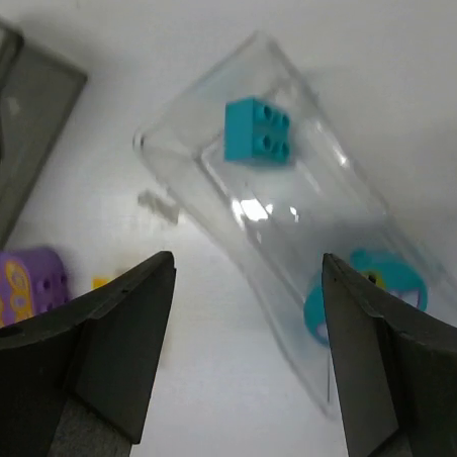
distance the small teal brick at column 256, row 130 to the purple brick at column 22, row 284 = 6.6 inches
estimated width of the small teal brick at column 256, row 130 = 1.4 inches
viewer distance to the small teal brick at column 256, row 130 = 8.0 inches
